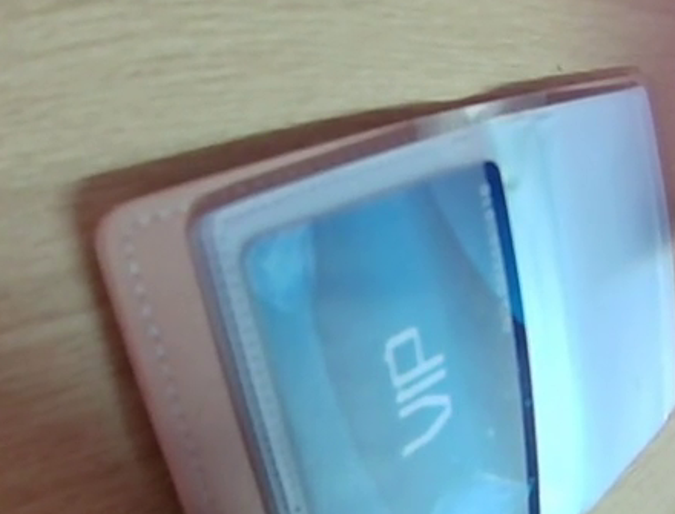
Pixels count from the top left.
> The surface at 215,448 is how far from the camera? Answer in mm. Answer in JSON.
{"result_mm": 88}
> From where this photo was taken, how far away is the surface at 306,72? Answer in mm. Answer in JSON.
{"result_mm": 103}
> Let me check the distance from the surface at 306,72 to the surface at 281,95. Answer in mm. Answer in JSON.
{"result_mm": 7}
